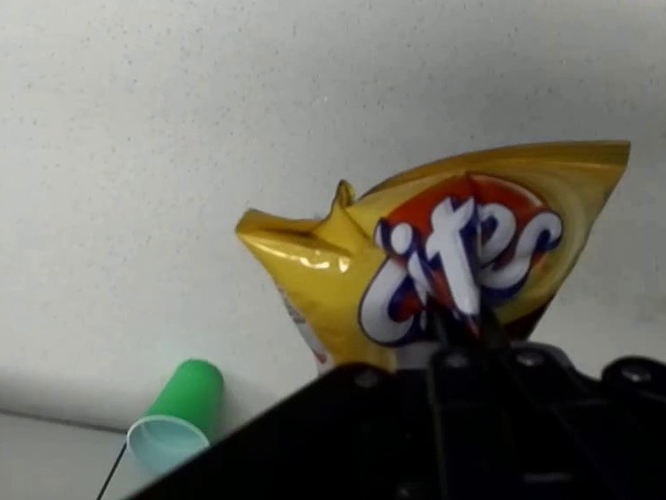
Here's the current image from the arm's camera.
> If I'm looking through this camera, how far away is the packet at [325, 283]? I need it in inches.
6.6 inches.
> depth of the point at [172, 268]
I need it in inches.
28.1 inches.
